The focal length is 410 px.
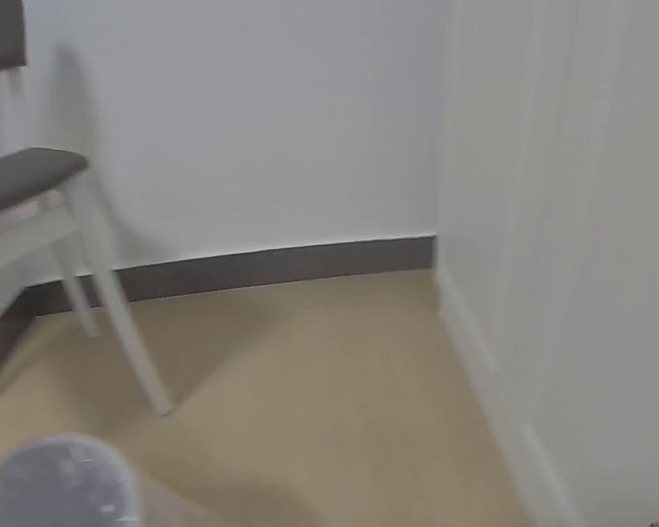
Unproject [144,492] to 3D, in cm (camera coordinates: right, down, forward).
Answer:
(-16.9, 18.4, 31.6)

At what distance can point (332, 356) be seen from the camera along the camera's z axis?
78.9cm

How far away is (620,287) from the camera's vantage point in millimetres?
235

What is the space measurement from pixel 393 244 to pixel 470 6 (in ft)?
1.955

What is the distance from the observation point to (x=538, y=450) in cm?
37.3

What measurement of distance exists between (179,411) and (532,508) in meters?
0.604

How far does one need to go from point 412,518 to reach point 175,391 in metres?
0.498

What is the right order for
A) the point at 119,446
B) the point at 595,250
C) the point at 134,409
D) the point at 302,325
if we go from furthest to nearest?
the point at 302,325 → the point at 134,409 → the point at 119,446 → the point at 595,250

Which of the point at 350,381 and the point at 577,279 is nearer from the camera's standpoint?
the point at 577,279

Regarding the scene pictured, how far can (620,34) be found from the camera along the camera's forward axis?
0.705ft

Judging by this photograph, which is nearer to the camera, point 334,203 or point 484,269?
point 484,269

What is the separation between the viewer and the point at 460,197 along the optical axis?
0.615m

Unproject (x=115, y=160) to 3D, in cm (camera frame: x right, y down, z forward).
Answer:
(-48.0, -23.2, 90.2)

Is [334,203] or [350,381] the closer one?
[350,381]

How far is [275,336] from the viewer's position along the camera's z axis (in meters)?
0.866

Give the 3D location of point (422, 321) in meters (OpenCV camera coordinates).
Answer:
(0.197, 0.123, 0.853)

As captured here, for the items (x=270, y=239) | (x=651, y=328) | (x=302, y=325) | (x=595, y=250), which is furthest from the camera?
(x=270, y=239)

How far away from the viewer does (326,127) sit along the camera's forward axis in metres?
0.882

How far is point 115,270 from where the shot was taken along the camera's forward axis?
1.018m

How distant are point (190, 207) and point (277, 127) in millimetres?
268

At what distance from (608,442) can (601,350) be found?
77 millimetres

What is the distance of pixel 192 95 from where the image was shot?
2.781ft

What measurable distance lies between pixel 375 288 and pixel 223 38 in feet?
2.086
